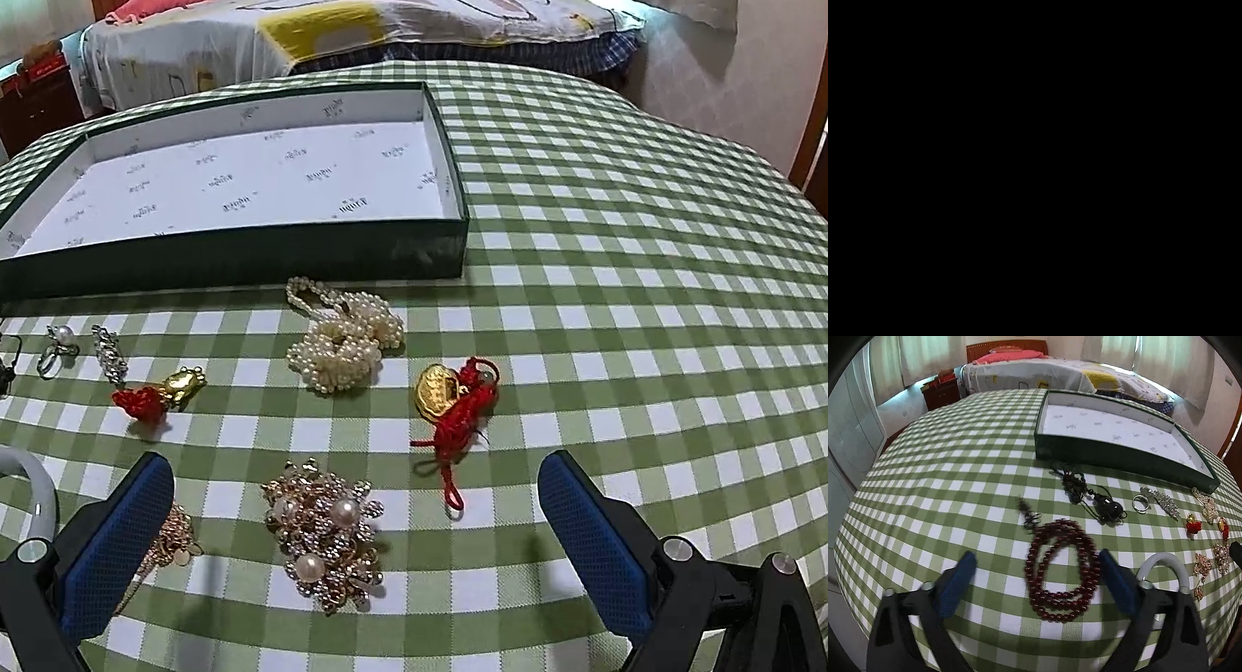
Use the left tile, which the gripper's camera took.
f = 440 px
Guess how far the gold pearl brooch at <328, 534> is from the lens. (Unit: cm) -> 12.3 cm.
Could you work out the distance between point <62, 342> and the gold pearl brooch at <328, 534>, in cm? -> 16.7 cm.
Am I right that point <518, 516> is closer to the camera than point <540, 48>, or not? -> Yes.
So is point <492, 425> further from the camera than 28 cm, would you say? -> No.
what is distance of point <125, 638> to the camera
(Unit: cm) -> 9.8 cm.
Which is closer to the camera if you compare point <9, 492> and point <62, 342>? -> Point <9, 492>.
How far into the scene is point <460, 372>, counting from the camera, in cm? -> 17.4 cm.
